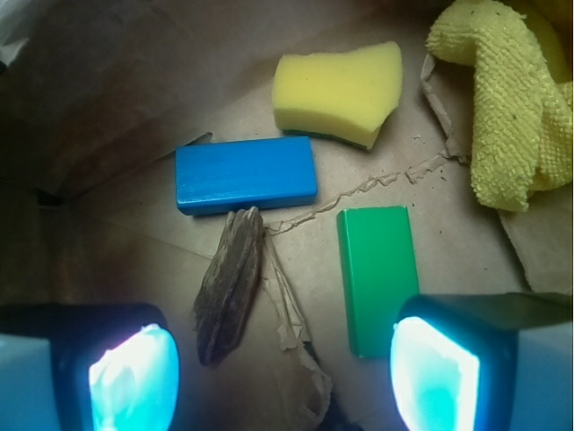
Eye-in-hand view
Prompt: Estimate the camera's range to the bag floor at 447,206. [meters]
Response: 0.138 m

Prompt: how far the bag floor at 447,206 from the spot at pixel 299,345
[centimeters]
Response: 9.4 cm

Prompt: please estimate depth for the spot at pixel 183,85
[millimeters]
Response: 142 mm

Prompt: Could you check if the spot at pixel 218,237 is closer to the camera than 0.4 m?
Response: yep

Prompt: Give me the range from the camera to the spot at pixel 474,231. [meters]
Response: 0.134 m

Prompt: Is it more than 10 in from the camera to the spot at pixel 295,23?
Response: nope

